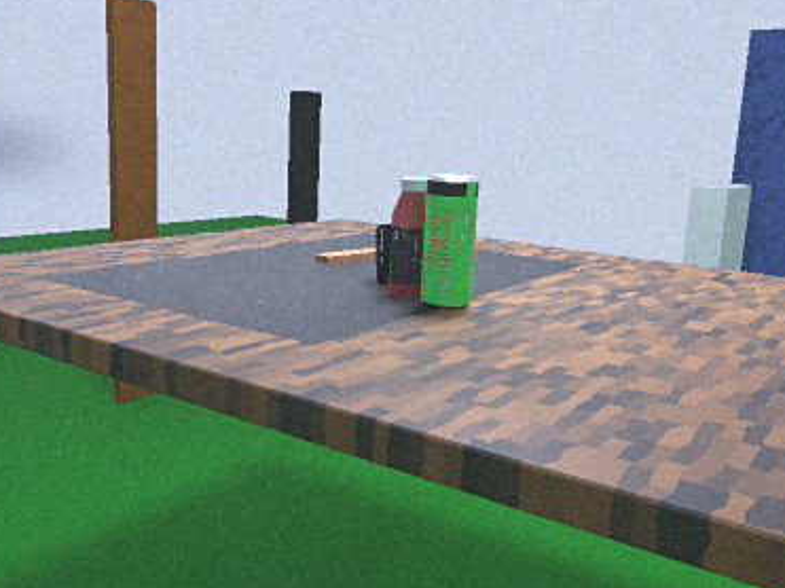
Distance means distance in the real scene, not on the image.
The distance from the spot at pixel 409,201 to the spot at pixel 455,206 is 7 centimeters.
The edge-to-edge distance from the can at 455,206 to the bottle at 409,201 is 1 centimeter.
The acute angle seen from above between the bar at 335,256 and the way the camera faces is 42 degrees.
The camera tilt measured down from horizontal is 12 degrees.
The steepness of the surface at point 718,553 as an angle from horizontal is 90 degrees.
